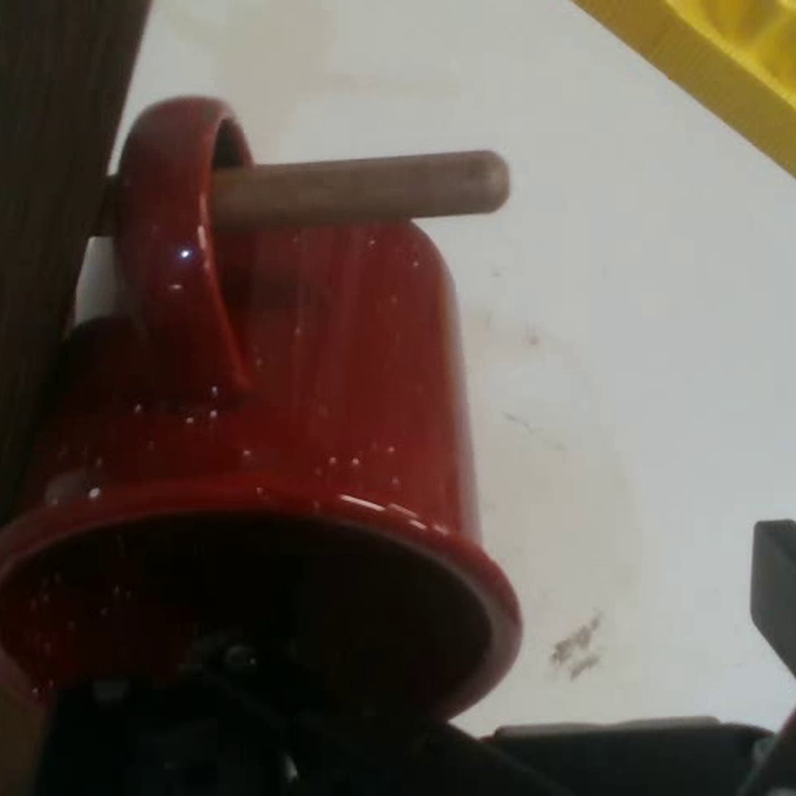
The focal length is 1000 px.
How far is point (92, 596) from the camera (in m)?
0.202
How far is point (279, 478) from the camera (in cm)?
15.7
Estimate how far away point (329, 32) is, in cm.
43.4
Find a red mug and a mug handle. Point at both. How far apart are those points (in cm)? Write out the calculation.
Red mug: at (252, 465), depth ~ 15.8 cm
Mug handle: at (186, 136), depth ~ 16.0 cm
Offset in the image plane ~ 5.3 cm
Depth offset = 16.0 - 15.8 = 0.2 cm
Straight-line distance = sqrt(offset in the image plane**2 + depth offset**2) = sqrt(5.3**2 + 0.2**2) = 5.3 cm
